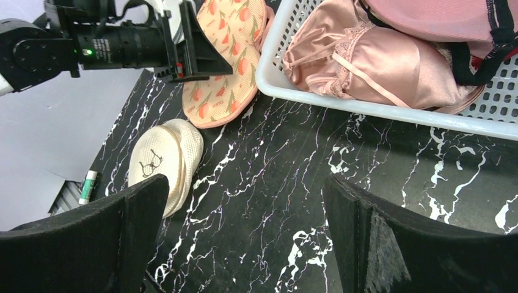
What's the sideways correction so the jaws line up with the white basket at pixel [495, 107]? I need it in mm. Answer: 284 millimetres to the right
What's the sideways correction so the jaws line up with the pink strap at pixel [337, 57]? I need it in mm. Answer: 95 millimetres to the right
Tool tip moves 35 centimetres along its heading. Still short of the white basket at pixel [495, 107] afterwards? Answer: No
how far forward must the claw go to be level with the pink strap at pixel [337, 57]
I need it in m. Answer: 0.171 metres
